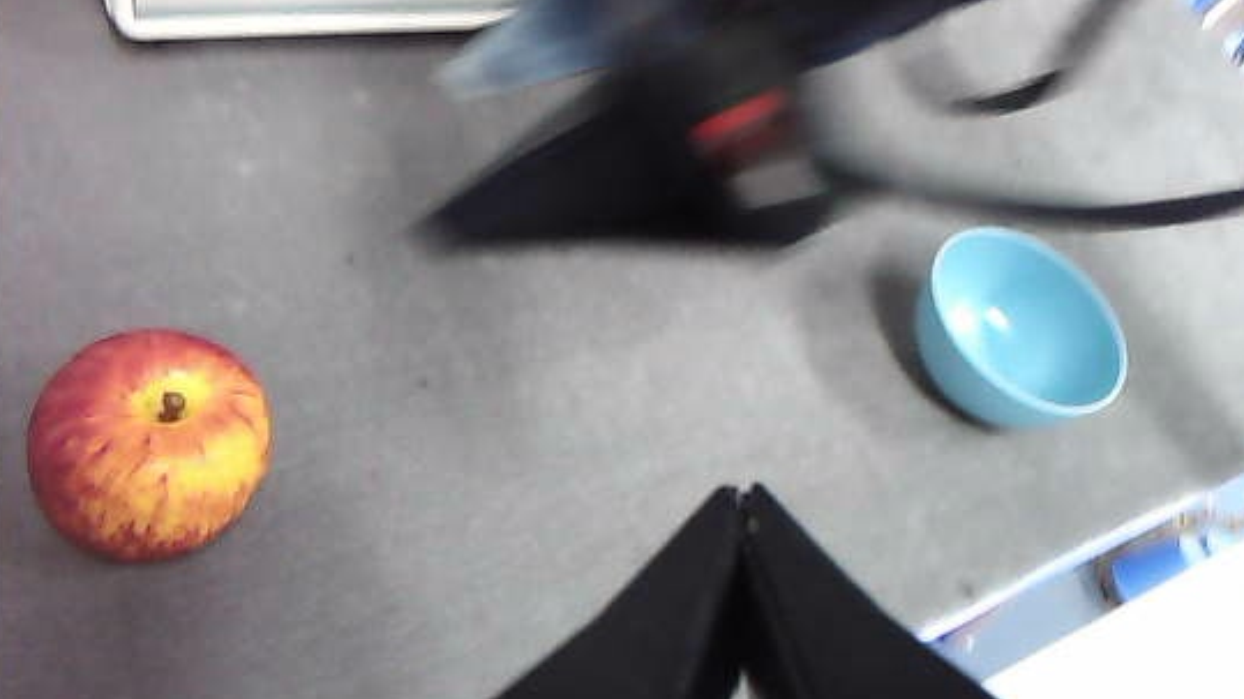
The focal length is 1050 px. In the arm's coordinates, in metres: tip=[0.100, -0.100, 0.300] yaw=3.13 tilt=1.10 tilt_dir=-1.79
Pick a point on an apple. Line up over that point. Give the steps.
Apple: pixel (151, 427)
Where the gripper would land: below the picture
Gap right in the picture ≈ -0.116 m
Gap up in the picture ≈ 0.135 m
Picture right, in the arm's axes = (cos(yaw), sin(yaw)) = (cos(3.13), sin(3.13)) = (-1.000, 0.012)
Picture up, in the arm's axes = (-sin(yaw), cos(yaw)) = (-0.012, -1.000)
Move = gap right × picture right + gap up × picture up = -0.116 × (-1.000, 0.012) + 0.135 × (-0.012, -1.000) = (0.114, -0.136) m
Goal = tip + move = (0.100, -0.100) + (0.114, -0.136) = (0.214, -0.236) m
Distance to move = √(0.114² + (-0.136)²) = 0.177 m
Lined up already (within 0.02 m)? 0.177 ≥ 0.02, so no
